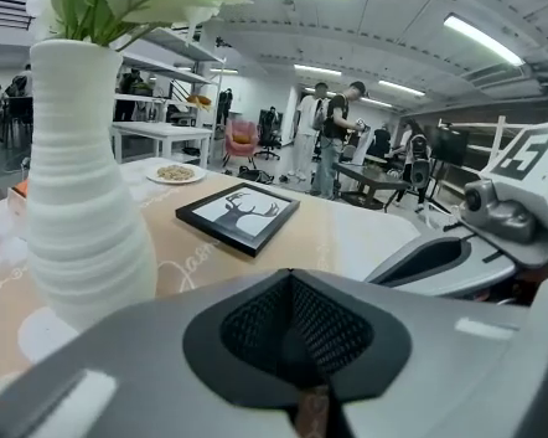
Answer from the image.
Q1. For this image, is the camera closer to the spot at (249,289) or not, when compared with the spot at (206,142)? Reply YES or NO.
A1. YES

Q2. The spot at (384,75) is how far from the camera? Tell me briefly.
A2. The depth at the spot at (384,75) is 3.307 m.

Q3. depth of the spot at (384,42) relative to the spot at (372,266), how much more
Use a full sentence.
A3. Depth-wise, the spot at (384,42) exceeds the spot at (372,266) by 1.786 m.

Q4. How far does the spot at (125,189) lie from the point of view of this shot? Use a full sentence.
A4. From where the picture was taken, the spot at (125,189) is about 0.117 m away.

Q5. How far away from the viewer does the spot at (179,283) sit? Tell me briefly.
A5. The spot at (179,283) is at a depth of 0.197 m.

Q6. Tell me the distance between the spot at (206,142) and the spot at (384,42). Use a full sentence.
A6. The spot at (206,142) and the spot at (384,42) are 3.577 m apart.

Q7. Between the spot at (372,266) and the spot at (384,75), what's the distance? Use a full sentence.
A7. As the crow flies, the spot at (372,266) to the spot at (384,75) is 5.408 m.

